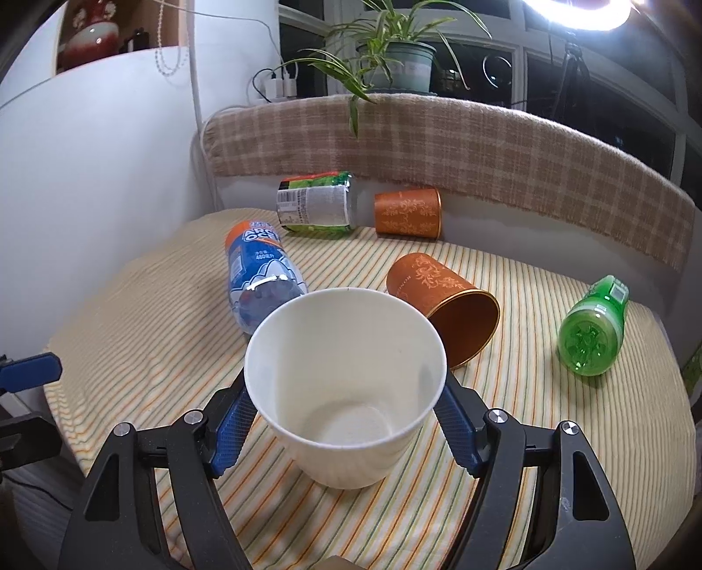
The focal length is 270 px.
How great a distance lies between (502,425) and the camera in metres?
0.065

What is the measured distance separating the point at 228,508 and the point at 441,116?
432 millimetres

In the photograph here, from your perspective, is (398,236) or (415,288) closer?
(415,288)

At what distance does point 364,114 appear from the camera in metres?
0.313

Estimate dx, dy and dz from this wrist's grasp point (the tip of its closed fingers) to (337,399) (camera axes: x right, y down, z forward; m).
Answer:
(-0.006, 0.024, 0.015)

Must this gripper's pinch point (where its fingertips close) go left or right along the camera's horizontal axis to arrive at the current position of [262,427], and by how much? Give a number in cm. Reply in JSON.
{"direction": "left", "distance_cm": 5.7}

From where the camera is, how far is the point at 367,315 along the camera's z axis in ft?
0.401

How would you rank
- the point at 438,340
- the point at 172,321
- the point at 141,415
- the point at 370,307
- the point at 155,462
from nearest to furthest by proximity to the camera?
the point at 155,462 < the point at 438,340 < the point at 370,307 < the point at 141,415 < the point at 172,321

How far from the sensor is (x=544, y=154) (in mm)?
238

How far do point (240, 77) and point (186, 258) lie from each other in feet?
1.557

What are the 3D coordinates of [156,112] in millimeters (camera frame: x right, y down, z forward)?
(-352, -333, 324)

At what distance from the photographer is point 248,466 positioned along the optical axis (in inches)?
5.34

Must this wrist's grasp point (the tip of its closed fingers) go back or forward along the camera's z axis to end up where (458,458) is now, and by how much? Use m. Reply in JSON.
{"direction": "back", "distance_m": 0.059}

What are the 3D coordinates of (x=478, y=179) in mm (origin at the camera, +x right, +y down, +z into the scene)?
(174, -148, 303)

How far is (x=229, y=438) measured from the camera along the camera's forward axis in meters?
0.072

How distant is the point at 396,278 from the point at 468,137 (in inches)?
8.88

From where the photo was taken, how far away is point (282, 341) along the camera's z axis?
0.114m

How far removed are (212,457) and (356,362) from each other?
87mm

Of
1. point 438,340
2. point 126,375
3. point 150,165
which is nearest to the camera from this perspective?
point 438,340

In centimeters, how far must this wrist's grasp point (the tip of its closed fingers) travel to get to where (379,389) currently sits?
2.4

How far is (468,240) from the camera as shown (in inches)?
14.16

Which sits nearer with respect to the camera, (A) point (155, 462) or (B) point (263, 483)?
(A) point (155, 462)

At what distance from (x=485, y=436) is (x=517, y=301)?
0.757ft

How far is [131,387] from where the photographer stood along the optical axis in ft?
0.564

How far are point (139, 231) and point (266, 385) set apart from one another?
0.475m

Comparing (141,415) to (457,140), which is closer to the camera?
(141,415)

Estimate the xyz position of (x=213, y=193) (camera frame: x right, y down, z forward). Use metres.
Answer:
(-0.292, -0.215, 0.513)
